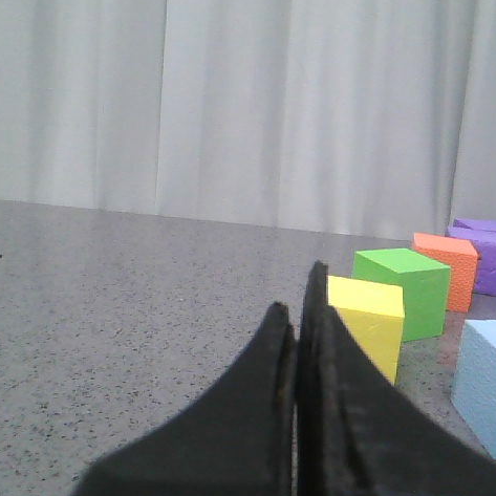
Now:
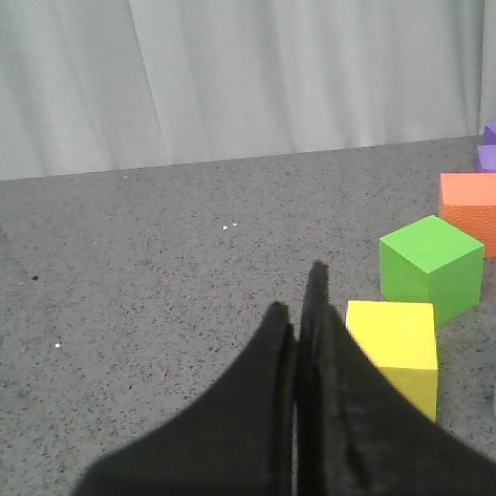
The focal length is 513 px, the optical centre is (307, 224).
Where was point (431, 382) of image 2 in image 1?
[396, 333]
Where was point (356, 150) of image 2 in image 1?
[332, 235]
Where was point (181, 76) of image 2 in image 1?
[191, 135]
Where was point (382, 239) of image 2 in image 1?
[357, 252]
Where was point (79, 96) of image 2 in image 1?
[91, 135]
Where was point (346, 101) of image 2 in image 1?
[332, 188]
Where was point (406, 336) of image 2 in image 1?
[375, 297]
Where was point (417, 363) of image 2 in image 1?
[385, 311]
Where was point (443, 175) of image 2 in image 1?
[416, 233]
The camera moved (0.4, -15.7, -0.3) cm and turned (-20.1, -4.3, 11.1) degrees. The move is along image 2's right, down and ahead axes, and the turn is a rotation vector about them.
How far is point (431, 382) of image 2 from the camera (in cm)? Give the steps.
Same point in image 1: (396, 333)
Lens distortion: small
Corrected for the turn = (396, 333) rotated by (20.1, 4.3, -11.1) degrees = (438, 129)
Shift in y = 129 − 382 = -253 px
Pixels from centre = 129 − 224 = -95 px
Depth = (focal length × move down − pixels from centre × move ahead) ÷ shift = (513 × (-15.7) − (-95) × (-0.3)) ÷ (-253) = (-8054.1 − 28.5) ÷ (-253) = -8082.6 ÷ (-253) = 31.9 cm
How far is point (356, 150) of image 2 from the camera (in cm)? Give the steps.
Same point in image 1: (332, 235)
Lens distortion: small
Corrected for the turn = (332, 235) rotated by (20.1, 4.3, -11.1) degrees = (357, 40)
Shift in y = 40 − 150 = -110 px
Pixels from centre = 40 − 224 = -184 px
Depth = (focal length × move down − pixels from centre × move ahead) ÷ shift = (513 × (-15.7) − (-184) × (-0.3)) ÷ (-110) = (-8054.1 − 55.2) ÷ (-110) = -8109.3 ÷ (-110) = 73.7 cm
